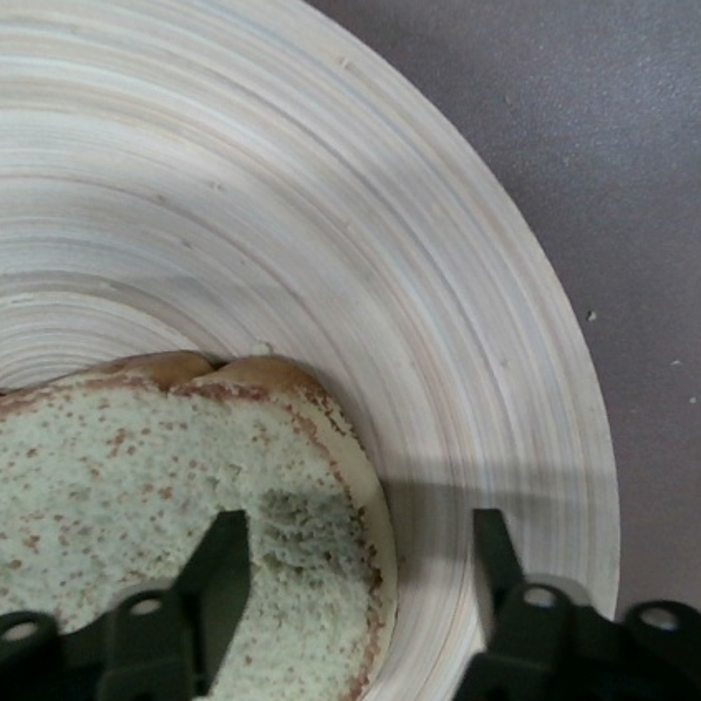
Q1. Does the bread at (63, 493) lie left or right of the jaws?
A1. Left

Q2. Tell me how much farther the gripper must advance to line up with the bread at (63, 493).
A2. 0.4 inches

